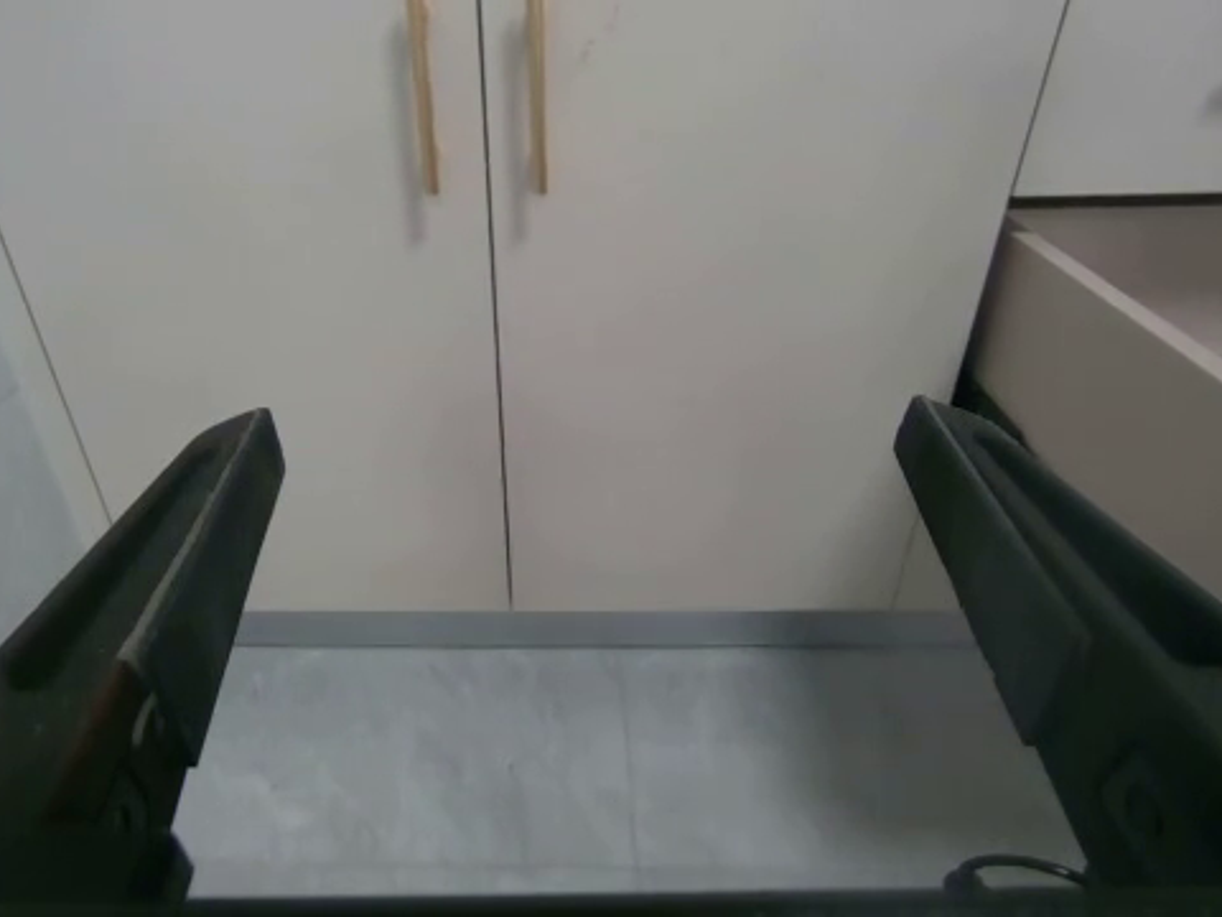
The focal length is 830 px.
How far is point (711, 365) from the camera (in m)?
0.745
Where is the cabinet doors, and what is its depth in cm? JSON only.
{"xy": [742, 255], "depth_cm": 68.6}
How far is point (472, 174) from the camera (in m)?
0.651
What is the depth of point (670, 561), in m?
0.884
